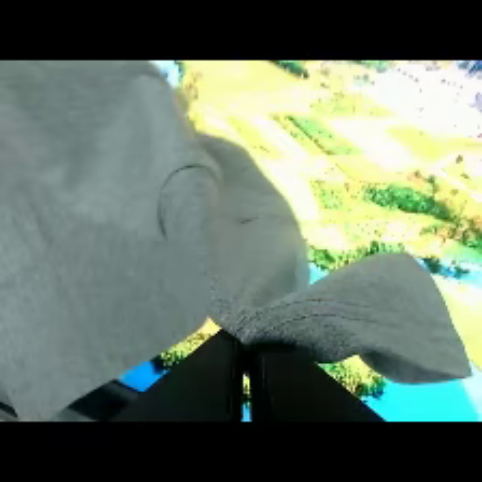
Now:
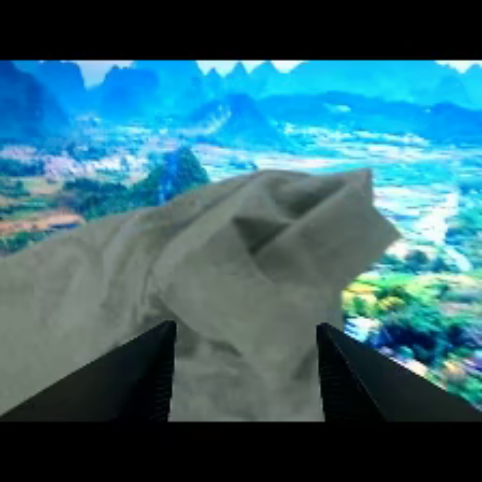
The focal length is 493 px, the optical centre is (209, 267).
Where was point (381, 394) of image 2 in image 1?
on the gripper
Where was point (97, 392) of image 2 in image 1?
on the gripper
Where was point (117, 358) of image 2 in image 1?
on the gripper
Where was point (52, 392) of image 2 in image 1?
on the gripper
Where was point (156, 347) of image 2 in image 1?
on the gripper
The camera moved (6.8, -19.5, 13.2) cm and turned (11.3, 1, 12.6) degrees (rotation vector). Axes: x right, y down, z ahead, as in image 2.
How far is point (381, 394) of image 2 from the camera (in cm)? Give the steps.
Match in image 1: it moves with the camera, so can't triangulate
Estimated depth: about 12.1 cm
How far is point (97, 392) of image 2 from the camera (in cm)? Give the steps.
Match in image 1: it moves with the camera, so can't triangulate
Estimated depth: about 11.5 cm
